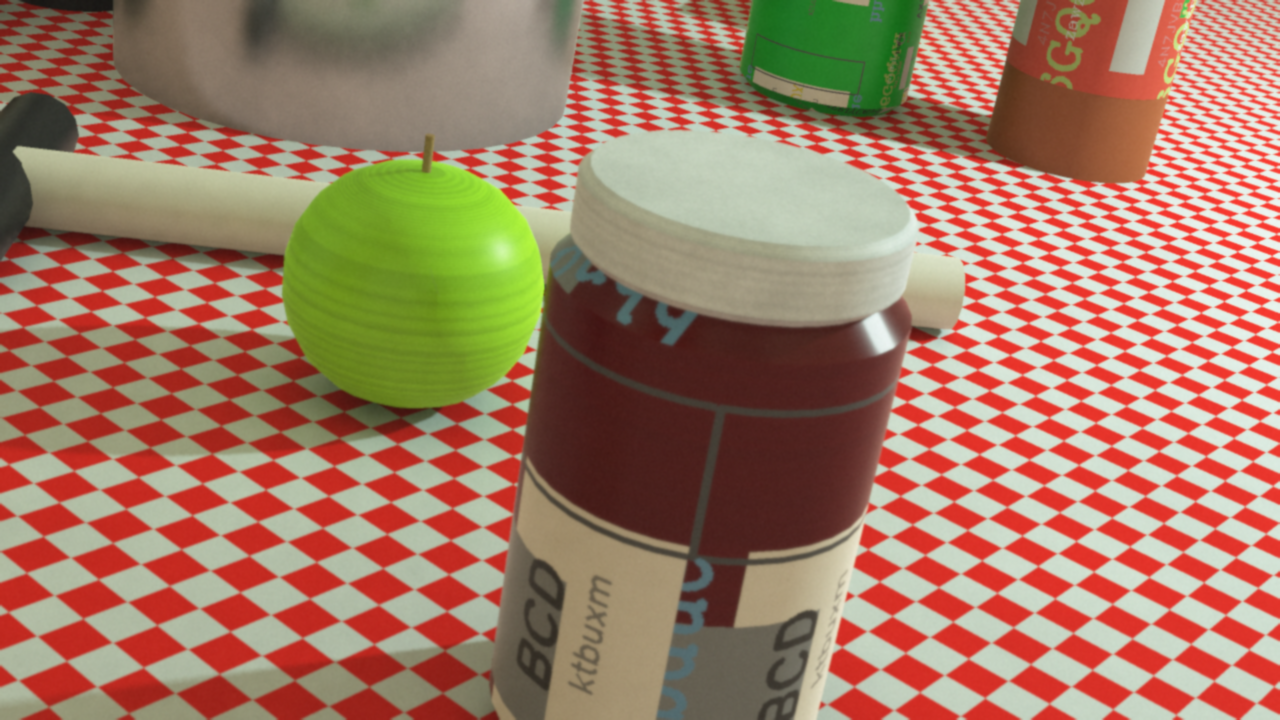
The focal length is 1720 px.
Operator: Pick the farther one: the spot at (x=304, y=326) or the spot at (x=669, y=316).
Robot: Comparing the spot at (x=669, y=316) and the spot at (x=304, y=326), the more distant object is the spot at (x=304, y=326).
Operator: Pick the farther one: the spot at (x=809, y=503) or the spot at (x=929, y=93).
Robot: Comparing the spot at (x=929, y=93) and the spot at (x=809, y=503), the more distant object is the spot at (x=929, y=93).
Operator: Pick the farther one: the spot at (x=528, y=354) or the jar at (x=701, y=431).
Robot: Comparing the jar at (x=701, y=431) and the spot at (x=528, y=354), the more distant object is the spot at (x=528, y=354).
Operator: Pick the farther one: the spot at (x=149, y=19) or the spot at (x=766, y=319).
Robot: Comparing the spot at (x=766, y=319) and the spot at (x=149, y=19), the more distant object is the spot at (x=149, y=19).
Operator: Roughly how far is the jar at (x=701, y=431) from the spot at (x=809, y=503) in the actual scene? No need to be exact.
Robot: distance from the jar at (x=701, y=431) to the spot at (x=809, y=503) is roughly 3 cm
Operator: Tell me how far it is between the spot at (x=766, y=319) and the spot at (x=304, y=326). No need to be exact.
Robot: The actual distance between the spot at (x=766, y=319) and the spot at (x=304, y=326) is close to 19 cm.
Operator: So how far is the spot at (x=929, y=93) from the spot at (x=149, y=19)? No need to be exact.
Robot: Between the spot at (x=929, y=93) and the spot at (x=149, y=19), the distance is 40 cm.
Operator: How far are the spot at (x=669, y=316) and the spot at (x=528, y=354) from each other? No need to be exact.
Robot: In the real scene, the spot at (x=669, y=316) and the spot at (x=528, y=354) are separated by 23 cm, point to point.
